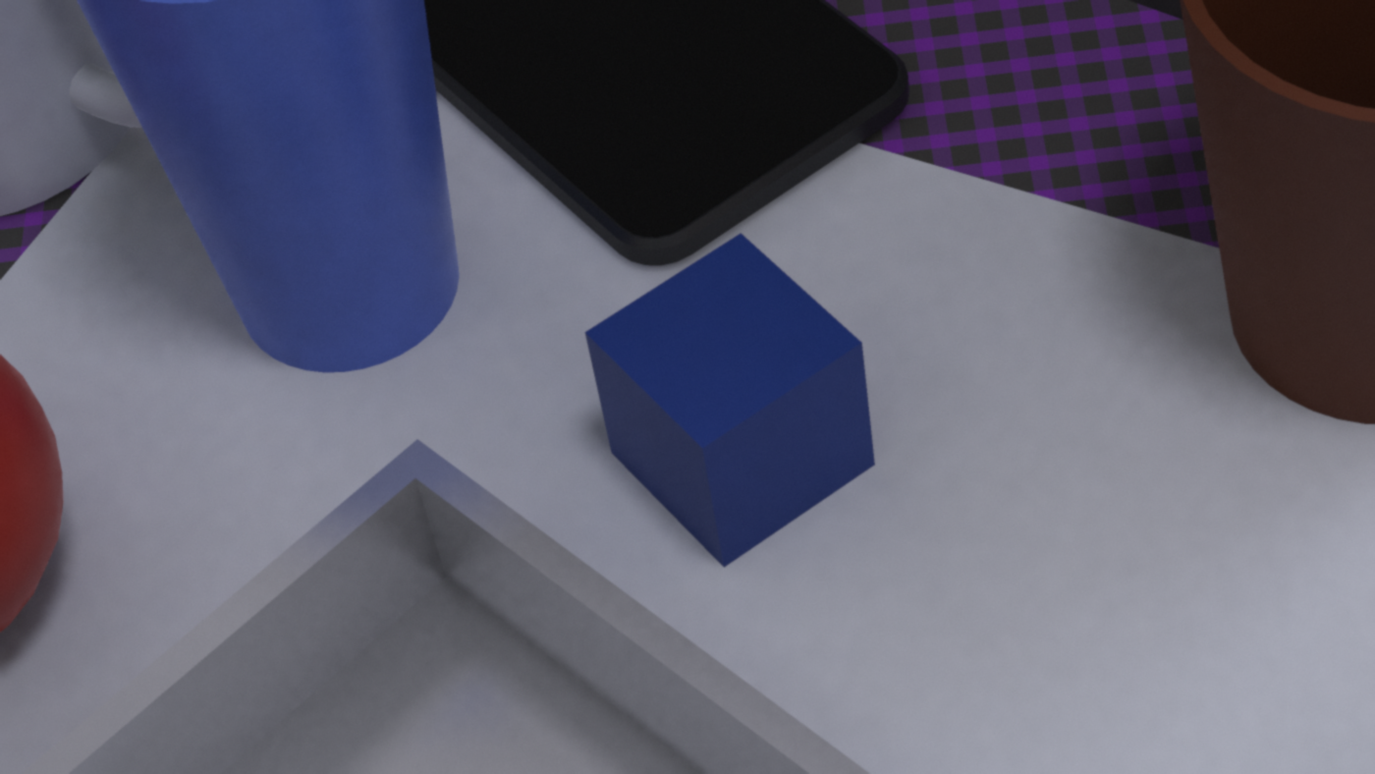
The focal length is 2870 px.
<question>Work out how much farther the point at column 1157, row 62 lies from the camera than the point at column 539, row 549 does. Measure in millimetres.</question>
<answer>106 mm</answer>
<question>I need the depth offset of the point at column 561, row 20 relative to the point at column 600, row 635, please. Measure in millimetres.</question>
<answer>127 mm</answer>
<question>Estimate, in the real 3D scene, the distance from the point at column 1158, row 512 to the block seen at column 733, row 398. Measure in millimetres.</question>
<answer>84 mm</answer>
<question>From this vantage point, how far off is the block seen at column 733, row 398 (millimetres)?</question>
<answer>515 mm</answer>
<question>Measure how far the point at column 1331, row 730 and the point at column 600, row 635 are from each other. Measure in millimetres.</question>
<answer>128 mm</answer>
